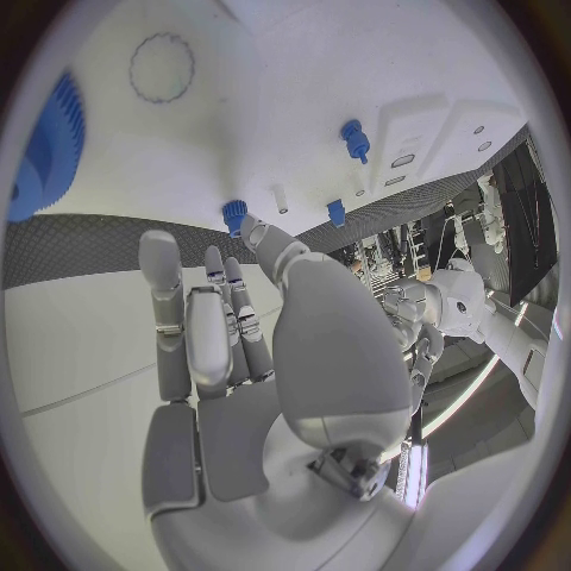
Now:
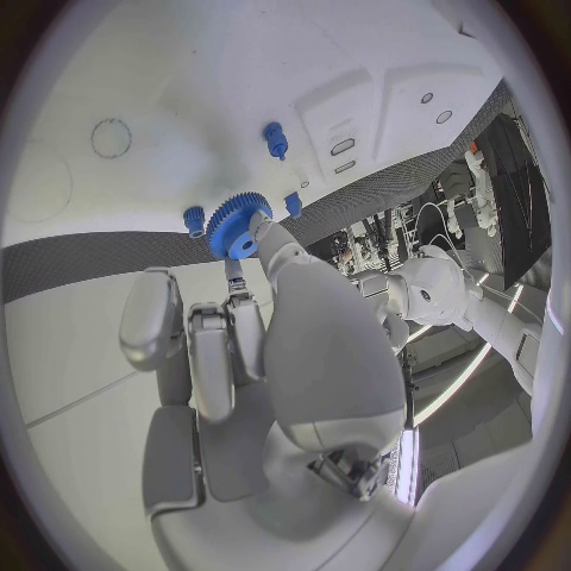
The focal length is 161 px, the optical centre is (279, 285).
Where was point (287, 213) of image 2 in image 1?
[326, 220]
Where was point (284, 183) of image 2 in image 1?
[336, 189]
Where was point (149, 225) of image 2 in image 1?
[179, 217]
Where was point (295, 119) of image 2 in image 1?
[377, 123]
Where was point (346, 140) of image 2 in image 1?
[408, 155]
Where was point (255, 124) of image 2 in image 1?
[338, 117]
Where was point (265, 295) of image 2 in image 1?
[275, 301]
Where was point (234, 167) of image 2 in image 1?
[300, 161]
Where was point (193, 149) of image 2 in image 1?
[266, 124]
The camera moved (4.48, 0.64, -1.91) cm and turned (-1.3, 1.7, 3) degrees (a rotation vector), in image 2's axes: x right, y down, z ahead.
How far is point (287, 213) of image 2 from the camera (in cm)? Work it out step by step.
In image 1: (326, 220)
Lens distortion: too large to triangulate
Depth ~ 26.0 cm
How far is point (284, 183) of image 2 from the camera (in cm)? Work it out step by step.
In image 1: (336, 189)
Lens distortion: too large to triangulate
Depth ~ 17.0 cm
